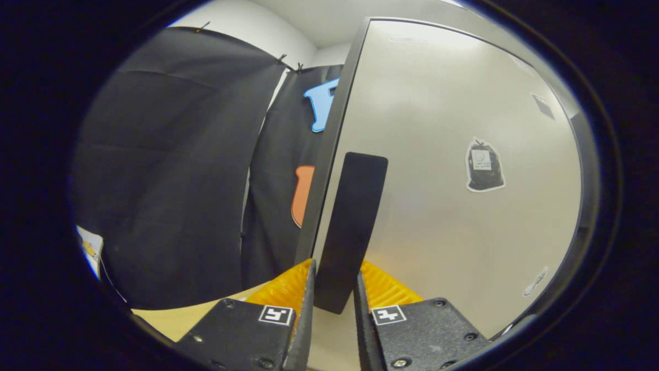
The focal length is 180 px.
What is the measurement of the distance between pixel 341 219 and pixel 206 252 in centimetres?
70.8

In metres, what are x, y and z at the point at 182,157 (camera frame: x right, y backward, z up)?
(-0.487, -0.433, 0.110)

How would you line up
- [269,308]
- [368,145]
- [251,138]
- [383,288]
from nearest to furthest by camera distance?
[269,308], [383,288], [368,145], [251,138]

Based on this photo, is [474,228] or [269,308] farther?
[474,228]

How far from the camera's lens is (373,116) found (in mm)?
141

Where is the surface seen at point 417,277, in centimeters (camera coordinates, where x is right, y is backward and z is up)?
(7.4, -11.7, -8.7)

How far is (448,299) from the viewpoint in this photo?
0.331ft

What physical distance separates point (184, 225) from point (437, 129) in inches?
28.26

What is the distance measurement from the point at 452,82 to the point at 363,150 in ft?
0.422

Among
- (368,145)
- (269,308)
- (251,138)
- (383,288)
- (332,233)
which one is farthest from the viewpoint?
(251,138)

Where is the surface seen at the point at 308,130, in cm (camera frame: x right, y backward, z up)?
(-8.4, -68.9, 25.3)

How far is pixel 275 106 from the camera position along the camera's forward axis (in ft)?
2.456

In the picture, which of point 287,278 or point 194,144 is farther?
point 194,144

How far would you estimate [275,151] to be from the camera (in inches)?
27.87

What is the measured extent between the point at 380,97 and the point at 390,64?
0.185 feet

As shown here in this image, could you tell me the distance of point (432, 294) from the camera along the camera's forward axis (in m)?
0.107

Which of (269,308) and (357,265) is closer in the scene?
(269,308)

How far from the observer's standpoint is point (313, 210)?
15.7 cm

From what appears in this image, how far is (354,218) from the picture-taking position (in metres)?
0.105

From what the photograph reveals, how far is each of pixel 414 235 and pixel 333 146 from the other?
108 mm

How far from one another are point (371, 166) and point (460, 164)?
0.080 m

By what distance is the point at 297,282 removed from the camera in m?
0.095

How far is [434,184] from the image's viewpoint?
12.1 centimetres
